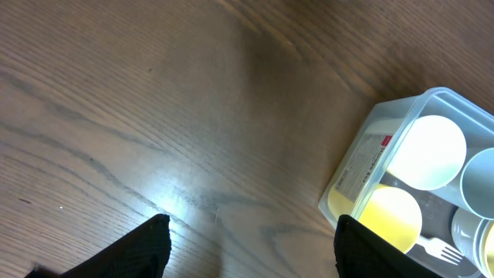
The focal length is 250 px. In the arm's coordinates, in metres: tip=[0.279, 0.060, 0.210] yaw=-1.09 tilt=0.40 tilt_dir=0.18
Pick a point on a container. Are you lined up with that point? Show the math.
Container: at (360, 173)
Where the gripper would land: (226, 152)
Gap right in the picture ≈ 0.139 m
Gap up in the picture ≈ -0.014 m
Picture right, in the arm's axes = (cos(yaw), sin(yaw)) = (cos(-1.09), sin(-1.09)) = (0.462, -0.887)
Picture up, in the arm's axes = (-sin(yaw), cos(yaw)) = (0.887, 0.462)
Move = gap right · picture right + gap up · picture up = 0.139 · (0.462, -0.887) + (-0.014) · (0.887, 0.462) = (0.052, -0.130) m
New position = tip + move = (0.279, 0.060) + (0.052, -0.130) = (0.331, -0.070) m
Length of the move = √(0.052² + (-0.130)²) = 0.140 m
Lined up (within 0.02 m)? 0.140 ≥ 0.02, so no
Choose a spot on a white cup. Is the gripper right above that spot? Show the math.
White cup: at (467, 192)
Where the gripper would land: (226, 152)
Gap right in the picture ≈ 0.250 m
Gap up in the picture ≈ -0.033 m
Picture right, in the arm's axes = (cos(yaw), sin(yaw)) = (cos(-1.09), sin(-1.09)) = (0.462, -0.887)
Picture up, in the arm's axes = (-sin(yaw), cos(yaw)) = (0.887, 0.462)
Move = gap right · picture right + gap up · picture up = 0.250 · (0.462, -0.887) + (-0.033) · (0.887, 0.462) = (0.086, -0.237) m
New position = tip + move = (0.279, 0.060) + (0.086, -0.237) = (0.365, -0.177) m
Length of the move = √(0.086² + (-0.237)²) = 0.252 m
Lined up (within 0.02 m)? 0.252 ≥ 0.02, so no
